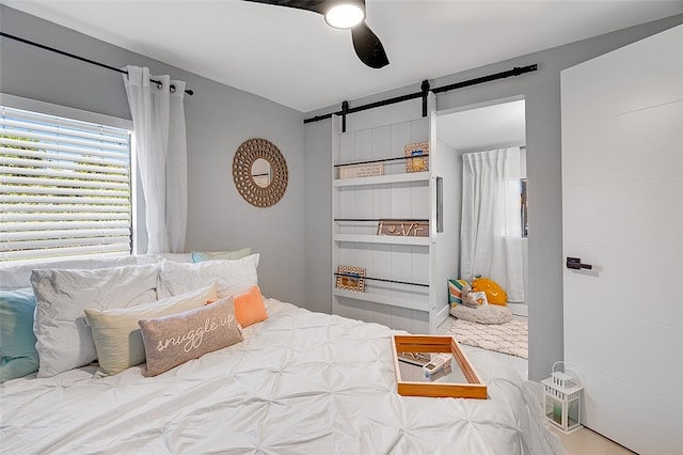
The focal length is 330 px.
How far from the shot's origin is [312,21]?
199cm

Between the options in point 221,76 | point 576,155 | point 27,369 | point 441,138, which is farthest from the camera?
point 441,138

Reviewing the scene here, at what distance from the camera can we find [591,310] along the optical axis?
6.78ft

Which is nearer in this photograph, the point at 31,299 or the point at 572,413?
the point at 31,299

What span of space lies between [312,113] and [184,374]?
2.98 meters

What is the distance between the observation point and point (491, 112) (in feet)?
11.5

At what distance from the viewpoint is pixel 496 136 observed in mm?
4434

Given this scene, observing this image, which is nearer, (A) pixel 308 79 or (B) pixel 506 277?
(A) pixel 308 79

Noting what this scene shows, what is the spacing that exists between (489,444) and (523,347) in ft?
9.88

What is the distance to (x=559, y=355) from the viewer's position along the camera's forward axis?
2.34m

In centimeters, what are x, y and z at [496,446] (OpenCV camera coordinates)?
(48, 68, 101)

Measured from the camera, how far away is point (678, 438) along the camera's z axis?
5.66 ft

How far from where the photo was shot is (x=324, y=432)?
40.1 inches

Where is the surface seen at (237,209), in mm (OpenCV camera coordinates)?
(-956, -162, 3012)

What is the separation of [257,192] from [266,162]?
33 centimetres

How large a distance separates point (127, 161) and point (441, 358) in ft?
7.75

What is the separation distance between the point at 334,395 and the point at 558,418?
1802mm

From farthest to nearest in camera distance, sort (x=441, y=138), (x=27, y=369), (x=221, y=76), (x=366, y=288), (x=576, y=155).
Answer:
(x=441, y=138) → (x=366, y=288) → (x=221, y=76) → (x=576, y=155) → (x=27, y=369)

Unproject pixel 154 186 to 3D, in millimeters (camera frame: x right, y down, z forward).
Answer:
(-1292, -283, 2260)

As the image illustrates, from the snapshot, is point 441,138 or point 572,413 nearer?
point 572,413

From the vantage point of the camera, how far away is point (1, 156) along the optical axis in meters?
1.78

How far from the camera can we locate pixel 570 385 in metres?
2.13

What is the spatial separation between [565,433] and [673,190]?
5.13ft
